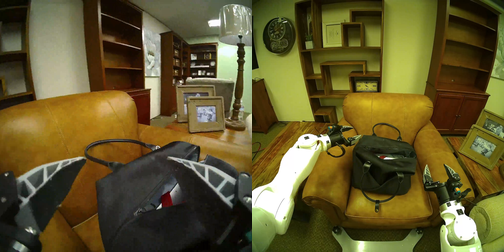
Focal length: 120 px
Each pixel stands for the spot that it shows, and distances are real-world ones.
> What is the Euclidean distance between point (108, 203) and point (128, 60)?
7.6 ft
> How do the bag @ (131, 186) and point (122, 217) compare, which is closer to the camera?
point (122, 217)
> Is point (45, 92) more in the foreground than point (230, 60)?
yep
